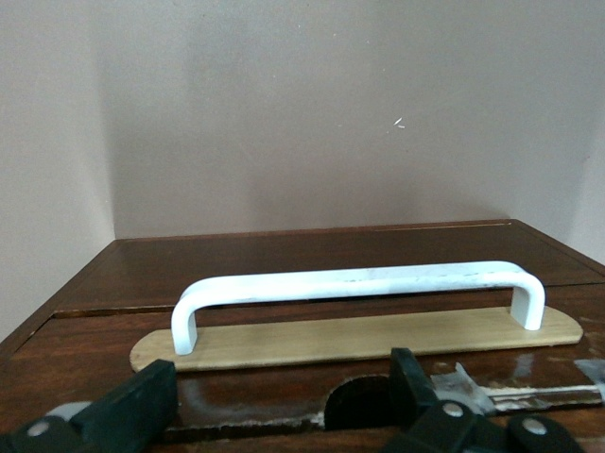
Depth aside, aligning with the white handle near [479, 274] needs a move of 0.09 metres right and 0.04 metres up.
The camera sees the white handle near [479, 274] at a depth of 0.16 metres.
